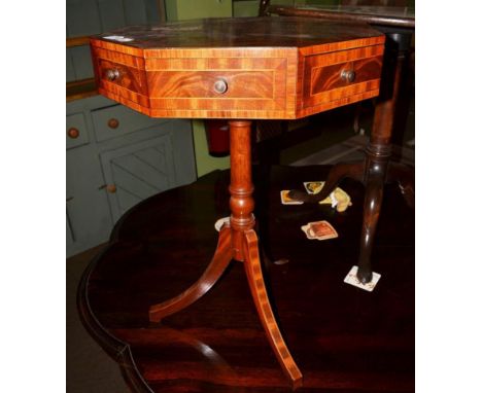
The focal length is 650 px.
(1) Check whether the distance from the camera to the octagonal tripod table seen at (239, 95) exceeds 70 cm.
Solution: yes
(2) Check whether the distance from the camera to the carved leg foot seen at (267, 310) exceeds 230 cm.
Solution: no
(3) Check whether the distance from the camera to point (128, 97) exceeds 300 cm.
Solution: no
